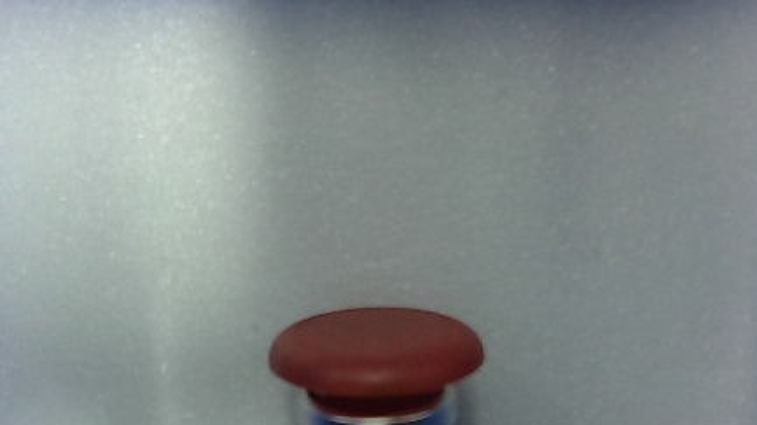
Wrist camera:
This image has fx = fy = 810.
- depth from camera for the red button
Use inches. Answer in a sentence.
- Looking through the camera, the red button is about 5.8 in away.
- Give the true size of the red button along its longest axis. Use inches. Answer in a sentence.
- The span of the red button along its longest direction is 1.6 in.
